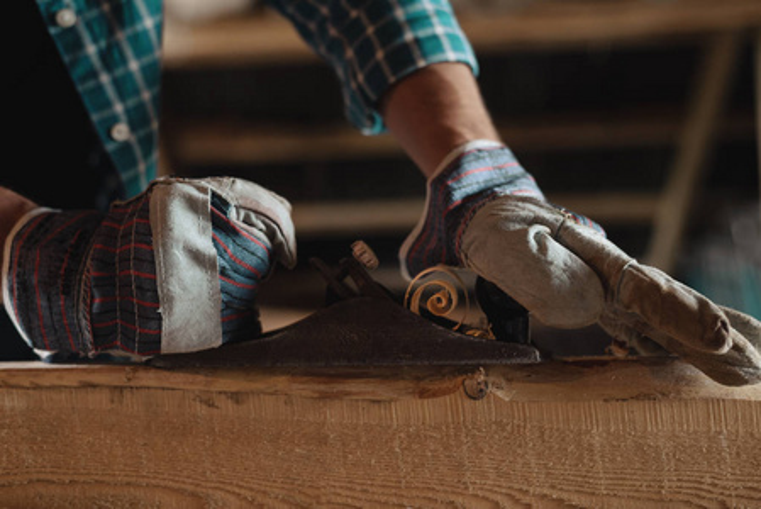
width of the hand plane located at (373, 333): 0.077 m
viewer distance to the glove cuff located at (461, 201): 0.833 m
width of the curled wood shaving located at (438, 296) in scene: 0.041 m
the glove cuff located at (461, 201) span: 0.141 m
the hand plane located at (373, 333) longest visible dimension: 0.294 m
